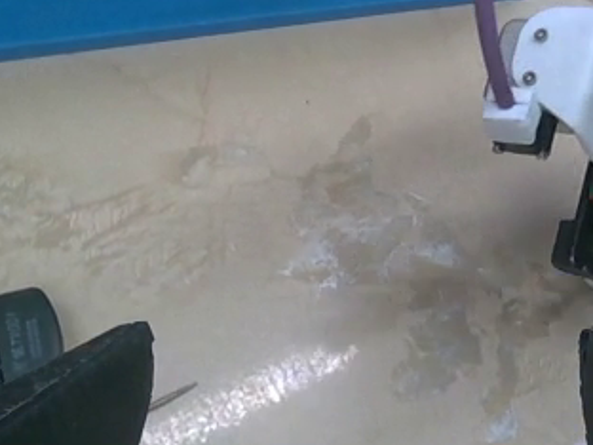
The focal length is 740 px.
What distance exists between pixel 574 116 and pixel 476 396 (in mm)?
176

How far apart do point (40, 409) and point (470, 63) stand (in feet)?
1.420

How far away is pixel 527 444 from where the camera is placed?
385mm

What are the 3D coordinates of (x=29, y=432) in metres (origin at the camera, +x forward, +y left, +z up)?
(0.104, 0.035, -0.028)

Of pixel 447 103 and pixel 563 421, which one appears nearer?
pixel 563 421

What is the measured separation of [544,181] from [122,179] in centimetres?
25.5

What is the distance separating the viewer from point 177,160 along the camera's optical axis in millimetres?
421

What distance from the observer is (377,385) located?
385 mm

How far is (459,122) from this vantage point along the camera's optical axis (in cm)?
46.7

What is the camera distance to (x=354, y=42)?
47.9 cm

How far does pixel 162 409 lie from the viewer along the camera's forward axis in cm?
36.3

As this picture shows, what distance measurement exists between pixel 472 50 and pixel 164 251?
25.0 cm

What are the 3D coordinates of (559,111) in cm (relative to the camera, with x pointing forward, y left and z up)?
(28.1, -10.4, 4.4)

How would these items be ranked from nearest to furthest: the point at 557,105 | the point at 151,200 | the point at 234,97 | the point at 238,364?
the point at 557,105 < the point at 238,364 < the point at 151,200 < the point at 234,97

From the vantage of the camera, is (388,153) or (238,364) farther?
(388,153)

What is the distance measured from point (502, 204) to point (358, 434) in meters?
0.169

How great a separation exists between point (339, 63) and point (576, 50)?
0.209m

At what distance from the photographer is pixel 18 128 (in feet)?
1.354

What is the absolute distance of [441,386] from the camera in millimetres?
391

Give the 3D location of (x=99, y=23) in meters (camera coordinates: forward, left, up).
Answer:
(0.436, 0.109, 0.112)

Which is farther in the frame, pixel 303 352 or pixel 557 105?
pixel 303 352

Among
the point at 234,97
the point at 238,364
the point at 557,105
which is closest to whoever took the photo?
the point at 557,105

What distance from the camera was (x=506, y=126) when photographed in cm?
28.9
